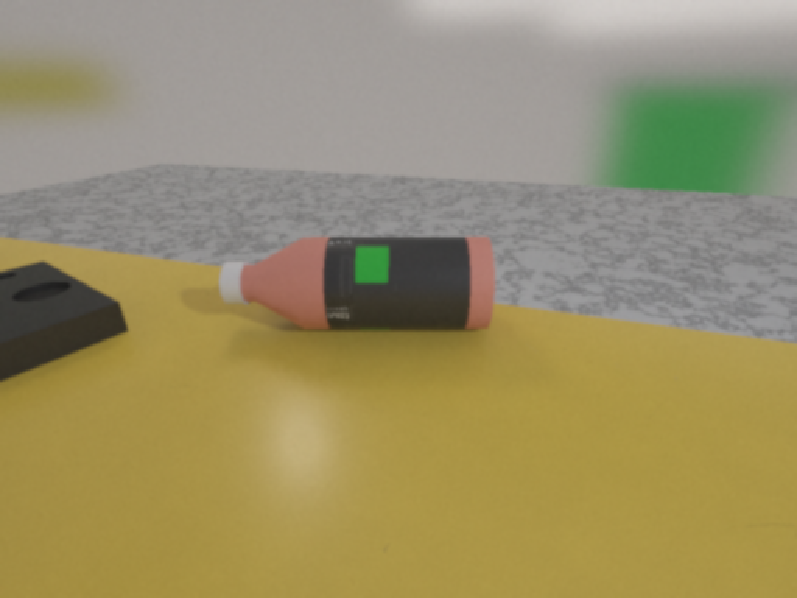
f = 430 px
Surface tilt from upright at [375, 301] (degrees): 2
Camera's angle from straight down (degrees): 64
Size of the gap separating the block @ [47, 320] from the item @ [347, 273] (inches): 3
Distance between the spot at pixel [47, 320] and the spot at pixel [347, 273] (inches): 8
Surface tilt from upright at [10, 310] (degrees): 89
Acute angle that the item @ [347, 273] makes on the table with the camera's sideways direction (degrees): 1
